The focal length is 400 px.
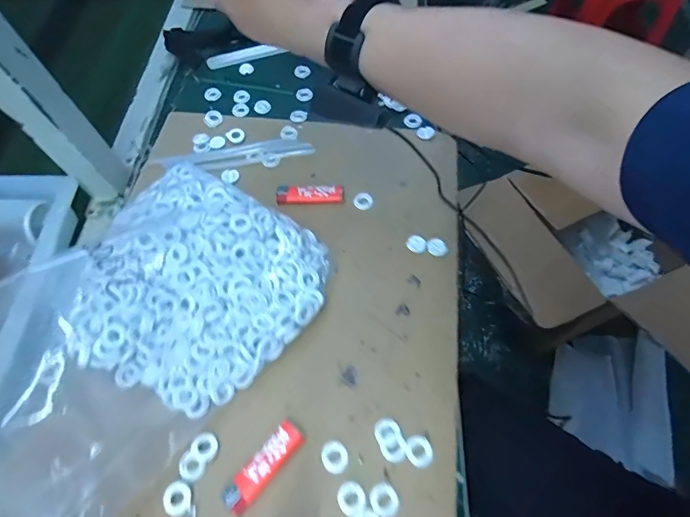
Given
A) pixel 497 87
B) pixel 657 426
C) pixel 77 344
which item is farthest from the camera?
pixel 657 426

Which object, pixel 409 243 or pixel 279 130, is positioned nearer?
pixel 409 243

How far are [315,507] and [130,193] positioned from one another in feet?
1.396

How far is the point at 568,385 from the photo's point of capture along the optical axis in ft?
3.473

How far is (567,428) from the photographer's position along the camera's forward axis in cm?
101.8

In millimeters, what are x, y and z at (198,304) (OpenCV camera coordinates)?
(-148, 46, 414)

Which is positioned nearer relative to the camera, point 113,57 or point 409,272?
point 409,272

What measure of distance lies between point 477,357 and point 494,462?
0.611 metres

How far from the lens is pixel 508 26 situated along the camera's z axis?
0.271 metres

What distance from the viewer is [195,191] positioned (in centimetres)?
46.2

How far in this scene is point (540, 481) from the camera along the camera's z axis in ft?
1.683

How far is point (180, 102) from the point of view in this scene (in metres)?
0.603

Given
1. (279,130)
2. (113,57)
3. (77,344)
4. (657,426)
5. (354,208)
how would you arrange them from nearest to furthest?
(77,344)
(354,208)
(279,130)
(113,57)
(657,426)

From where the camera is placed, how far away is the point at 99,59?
0.693 meters

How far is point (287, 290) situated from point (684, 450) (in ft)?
3.764

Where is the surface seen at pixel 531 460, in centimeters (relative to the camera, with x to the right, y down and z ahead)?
(24.3, 26.2, 52.5)

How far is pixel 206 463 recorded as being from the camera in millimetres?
369

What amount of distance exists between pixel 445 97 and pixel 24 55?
15.00 inches

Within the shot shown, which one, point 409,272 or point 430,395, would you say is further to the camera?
point 409,272

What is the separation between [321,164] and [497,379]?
2.814 feet

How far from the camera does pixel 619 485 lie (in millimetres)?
484

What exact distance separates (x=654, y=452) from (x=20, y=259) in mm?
1290

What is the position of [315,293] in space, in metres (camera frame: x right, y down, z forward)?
(-0.030, 0.035, 0.418)
